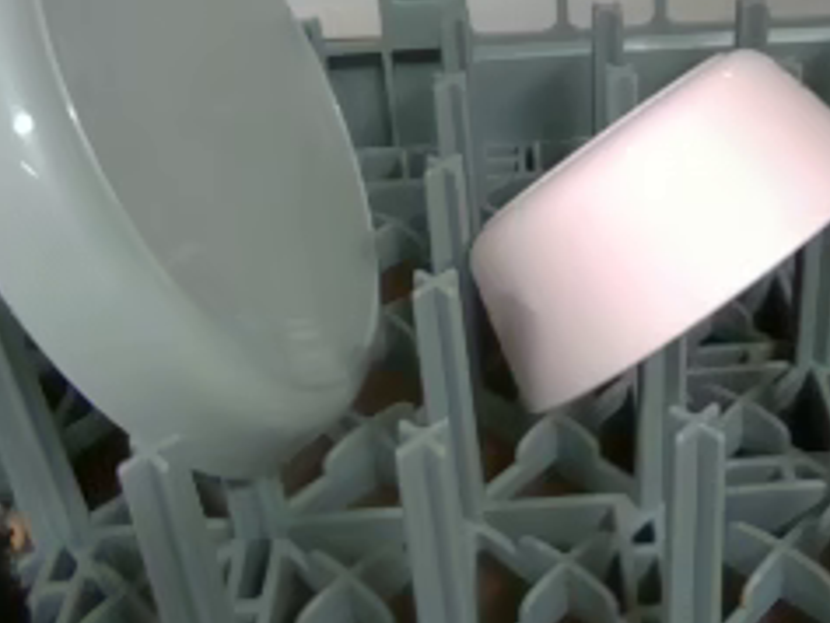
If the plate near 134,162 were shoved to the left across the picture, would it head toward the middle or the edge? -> the edge
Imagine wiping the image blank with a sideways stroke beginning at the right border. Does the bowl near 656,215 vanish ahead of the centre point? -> yes
